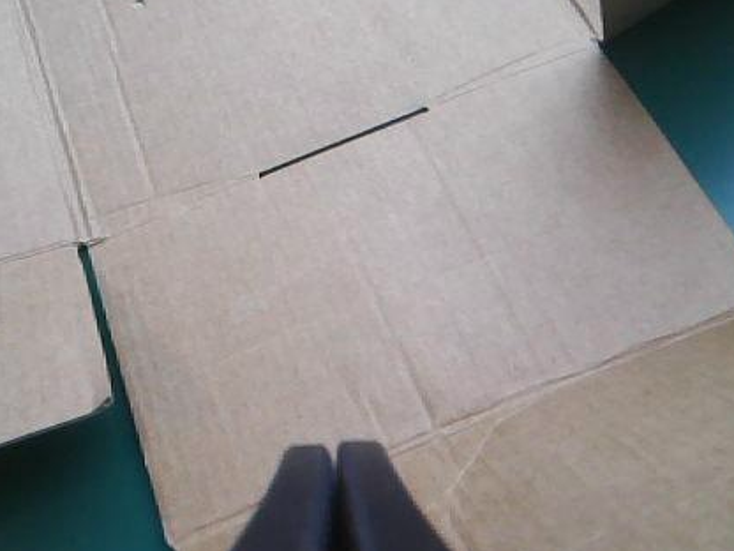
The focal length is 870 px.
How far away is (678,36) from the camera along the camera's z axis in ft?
0.915

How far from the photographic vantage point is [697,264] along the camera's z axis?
0.816 ft

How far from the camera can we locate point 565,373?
238 mm

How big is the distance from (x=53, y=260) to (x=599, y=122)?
171mm

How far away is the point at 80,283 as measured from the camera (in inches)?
9.97

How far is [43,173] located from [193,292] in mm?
67

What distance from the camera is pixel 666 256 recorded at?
25.1cm

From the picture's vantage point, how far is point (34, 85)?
291mm

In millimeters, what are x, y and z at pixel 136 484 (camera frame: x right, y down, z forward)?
(-61, 56, 229)

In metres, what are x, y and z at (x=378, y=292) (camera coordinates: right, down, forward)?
(0.003, 0.005, 0.253)

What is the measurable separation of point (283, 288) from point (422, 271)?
4.1cm

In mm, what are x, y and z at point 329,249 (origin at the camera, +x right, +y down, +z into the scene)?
(-11, -8, 260)

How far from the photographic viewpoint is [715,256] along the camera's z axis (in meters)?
0.249

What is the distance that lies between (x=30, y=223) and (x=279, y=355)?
0.092 metres

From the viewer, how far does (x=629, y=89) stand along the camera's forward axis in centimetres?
27.3

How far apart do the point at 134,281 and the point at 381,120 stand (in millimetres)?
93

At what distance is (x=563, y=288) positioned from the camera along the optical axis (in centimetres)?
24.9

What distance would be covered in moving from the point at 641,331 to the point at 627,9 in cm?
9.8
